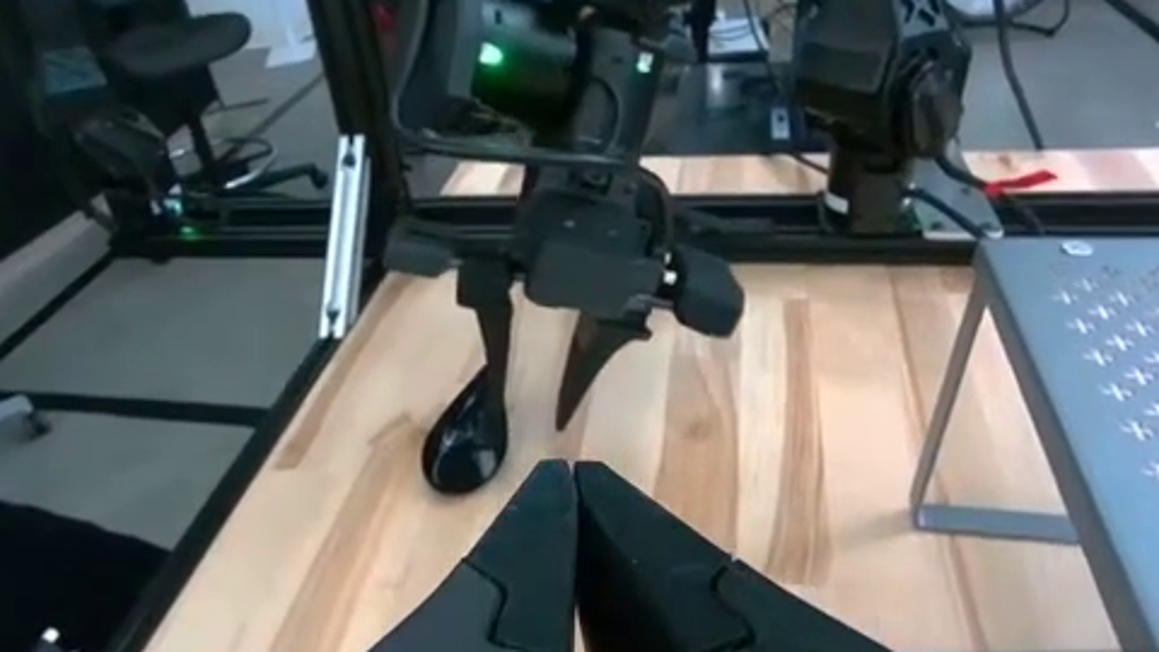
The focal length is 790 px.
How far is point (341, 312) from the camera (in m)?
0.57
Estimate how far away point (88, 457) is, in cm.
184.7
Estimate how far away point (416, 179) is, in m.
0.73
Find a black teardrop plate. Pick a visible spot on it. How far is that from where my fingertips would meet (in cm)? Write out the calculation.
Where the fingertips would meet: at (588, 503), depth ≈ 10.9 cm
Black teardrop plate: at (459, 457), depth ≈ 43.4 cm
Ahead = object depth − fingertip depth = 43.4 − 10.9 = 32.5 cm
Right of the fingertips ≈ -3.9 cm
Down from the fingertips ≈ 3.0 cm
Distance = √(ahead² + right² + down²) = √(32.5² + (-3.9)² + 3.0²) = 32.9 cm
